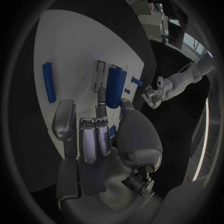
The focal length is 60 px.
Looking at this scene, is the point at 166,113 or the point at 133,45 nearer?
the point at 133,45

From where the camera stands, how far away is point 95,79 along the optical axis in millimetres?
127

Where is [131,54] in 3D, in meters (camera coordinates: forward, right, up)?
(0.179, 0.073, 0.160)

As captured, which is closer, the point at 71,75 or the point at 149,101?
the point at 71,75

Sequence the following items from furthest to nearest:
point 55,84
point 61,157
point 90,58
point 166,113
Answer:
point 166,113, point 61,157, point 90,58, point 55,84

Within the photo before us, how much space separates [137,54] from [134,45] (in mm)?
45

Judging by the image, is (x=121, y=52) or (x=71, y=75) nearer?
(x=71, y=75)

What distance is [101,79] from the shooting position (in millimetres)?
136

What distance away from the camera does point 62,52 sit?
0.067 m

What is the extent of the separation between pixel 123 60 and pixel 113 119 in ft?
0.648

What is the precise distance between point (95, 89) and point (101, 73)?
1.31 inches

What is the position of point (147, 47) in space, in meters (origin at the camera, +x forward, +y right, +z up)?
(0.226, 0.190, 0.268)

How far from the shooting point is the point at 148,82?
18.04 inches

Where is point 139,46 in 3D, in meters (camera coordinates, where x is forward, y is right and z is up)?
(0.189, 0.121, 0.215)

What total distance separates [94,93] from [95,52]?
0.077 m

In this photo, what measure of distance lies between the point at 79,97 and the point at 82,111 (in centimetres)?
3.2

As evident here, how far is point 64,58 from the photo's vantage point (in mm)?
73

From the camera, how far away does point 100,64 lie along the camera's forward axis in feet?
0.386

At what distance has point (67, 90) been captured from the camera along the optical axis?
0.103m

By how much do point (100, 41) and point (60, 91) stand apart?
0.113m

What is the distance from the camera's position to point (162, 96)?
26.2 centimetres

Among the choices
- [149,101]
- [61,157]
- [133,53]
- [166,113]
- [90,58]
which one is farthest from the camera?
[166,113]

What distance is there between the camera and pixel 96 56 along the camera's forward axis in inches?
4.41
